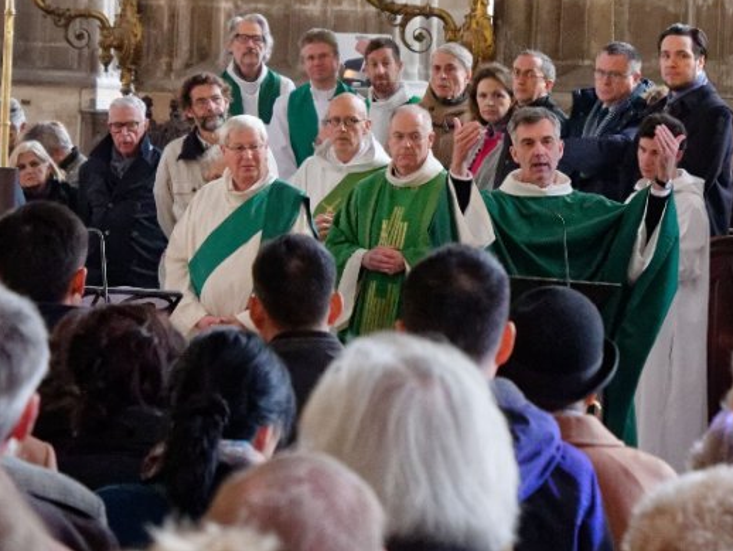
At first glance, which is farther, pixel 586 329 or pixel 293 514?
pixel 586 329

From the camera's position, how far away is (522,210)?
16.0 meters

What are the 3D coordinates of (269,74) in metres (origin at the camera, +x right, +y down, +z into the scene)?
(-0.46, -0.95, 21.22)

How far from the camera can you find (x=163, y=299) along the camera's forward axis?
53.4 feet

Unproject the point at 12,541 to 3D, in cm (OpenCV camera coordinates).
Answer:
(-35, 26, 441)

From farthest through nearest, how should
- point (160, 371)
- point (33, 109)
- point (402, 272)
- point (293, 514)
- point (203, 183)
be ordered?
point (33, 109), point (203, 183), point (402, 272), point (160, 371), point (293, 514)

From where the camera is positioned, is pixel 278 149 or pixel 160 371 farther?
pixel 278 149

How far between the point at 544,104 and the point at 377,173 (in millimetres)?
2691

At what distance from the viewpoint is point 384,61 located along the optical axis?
20026 mm

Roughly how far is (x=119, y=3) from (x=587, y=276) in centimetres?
1462

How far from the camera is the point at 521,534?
8.64 meters

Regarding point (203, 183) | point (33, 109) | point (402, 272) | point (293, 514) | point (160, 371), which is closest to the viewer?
point (293, 514)

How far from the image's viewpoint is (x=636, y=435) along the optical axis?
16.4m

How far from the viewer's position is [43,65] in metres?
33.6

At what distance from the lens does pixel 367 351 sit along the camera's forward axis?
724 cm

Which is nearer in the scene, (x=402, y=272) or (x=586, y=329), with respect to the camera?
(x=586, y=329)

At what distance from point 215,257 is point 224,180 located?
375 millimetres

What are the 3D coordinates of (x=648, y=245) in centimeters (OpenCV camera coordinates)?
(102, -11, 1626)

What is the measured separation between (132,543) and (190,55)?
22101 mm

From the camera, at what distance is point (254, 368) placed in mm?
8243

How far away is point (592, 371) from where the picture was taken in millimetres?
9475

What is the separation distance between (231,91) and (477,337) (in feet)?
39.0

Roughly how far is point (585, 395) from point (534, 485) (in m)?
0.87
